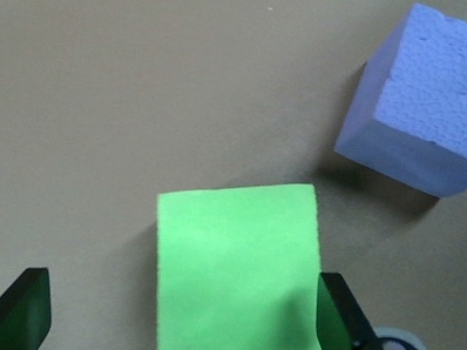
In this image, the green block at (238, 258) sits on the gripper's right.
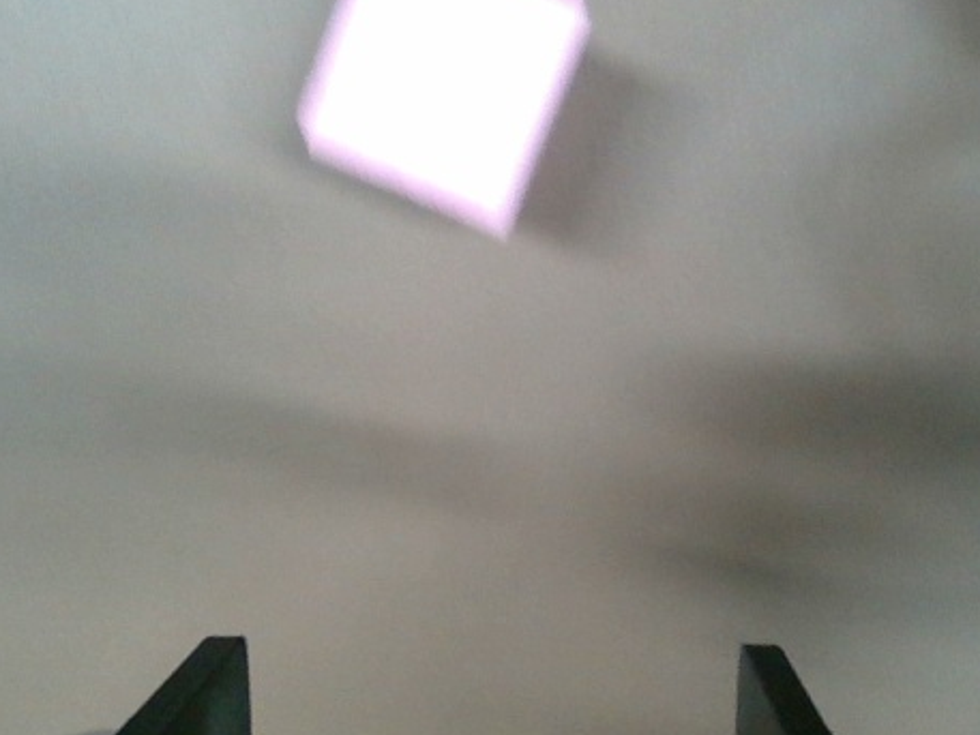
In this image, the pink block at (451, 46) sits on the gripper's left.
